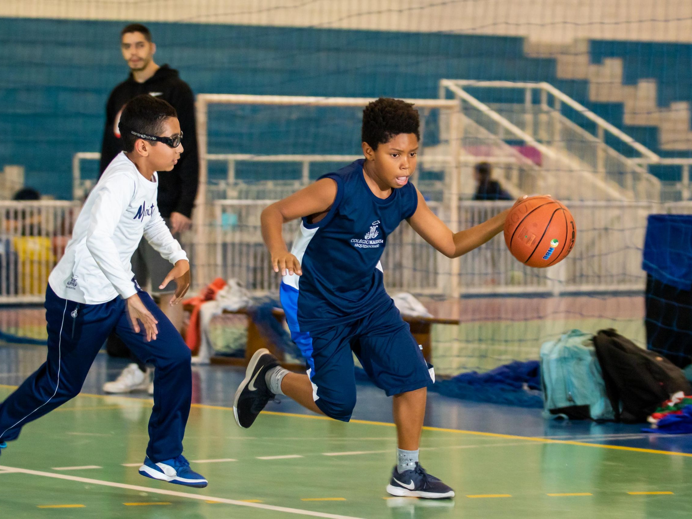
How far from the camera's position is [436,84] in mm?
29512

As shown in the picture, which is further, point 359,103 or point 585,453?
point 359,103

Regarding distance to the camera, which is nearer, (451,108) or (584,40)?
(451,108)

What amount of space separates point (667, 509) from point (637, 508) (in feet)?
0.36

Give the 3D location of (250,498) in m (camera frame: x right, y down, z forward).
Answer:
(-0.35, 0.88, 7.08)

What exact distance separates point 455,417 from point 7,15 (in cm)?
1636

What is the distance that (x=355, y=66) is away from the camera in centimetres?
2863

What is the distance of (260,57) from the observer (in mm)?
28635

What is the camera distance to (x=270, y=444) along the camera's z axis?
9150 millimetres

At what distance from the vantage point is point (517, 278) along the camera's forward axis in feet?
75.2

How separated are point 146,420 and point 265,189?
12520mm

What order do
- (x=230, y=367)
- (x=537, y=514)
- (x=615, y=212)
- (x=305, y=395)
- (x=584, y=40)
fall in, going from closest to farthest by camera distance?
(x=537, y=514)
(x=305, y=395)
(x=230, y=367)
(x=615, y=212)
(x=584, y=40)

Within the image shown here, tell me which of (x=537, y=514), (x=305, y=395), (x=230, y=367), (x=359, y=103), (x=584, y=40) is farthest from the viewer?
(x=584, y=40)

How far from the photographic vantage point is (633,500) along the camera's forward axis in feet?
23.8

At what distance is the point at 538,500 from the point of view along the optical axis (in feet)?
23.5

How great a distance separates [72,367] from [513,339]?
33.0 feet

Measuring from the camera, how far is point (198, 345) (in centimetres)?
1507

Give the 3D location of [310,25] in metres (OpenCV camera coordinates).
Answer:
(-0.48, -3.15, 25.90)

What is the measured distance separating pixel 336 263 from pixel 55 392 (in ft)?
4.05

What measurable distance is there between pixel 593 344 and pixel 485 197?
1042 cm

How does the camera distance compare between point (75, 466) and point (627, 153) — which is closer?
point (75, 466)

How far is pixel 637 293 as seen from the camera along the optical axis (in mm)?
23319

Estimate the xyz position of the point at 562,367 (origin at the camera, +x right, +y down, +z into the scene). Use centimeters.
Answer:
(121, 60, 1076)
